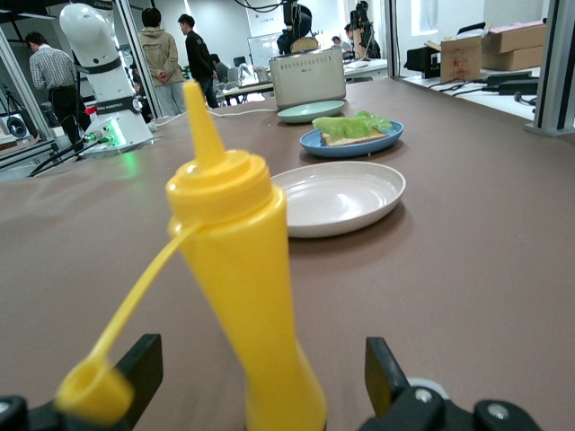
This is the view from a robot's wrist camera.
Of the point at [334, 123] and the point at [122, 120], the shallower in depth is the point at [334, 123].
Subtracting the depth of the point at [435, 370] from that of the point at [455, 64] gives 103.3 cm.
The estimated depth of the point at [227, 221] from the camera is 11.1 cm.
The point at [227, 221] and the point at [504, 48] are 153.6 cm apart.
The point at [504, 48] is at a depth of 126.3 cm.
